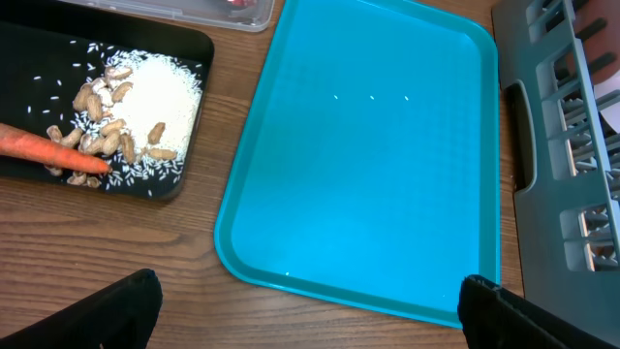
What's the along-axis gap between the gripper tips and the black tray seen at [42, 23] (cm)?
30.1 cm

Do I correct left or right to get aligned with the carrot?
Left

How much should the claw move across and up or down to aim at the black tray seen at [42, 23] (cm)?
28.9 cm to the left / 7.1 cm up

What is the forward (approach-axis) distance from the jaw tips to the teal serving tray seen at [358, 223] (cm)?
21.1 cm

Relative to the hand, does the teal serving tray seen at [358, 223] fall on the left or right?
Right

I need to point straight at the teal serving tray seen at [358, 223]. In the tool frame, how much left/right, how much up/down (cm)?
5.2 cm to the right / 12.3 cm down

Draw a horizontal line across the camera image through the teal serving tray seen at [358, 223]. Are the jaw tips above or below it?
Below

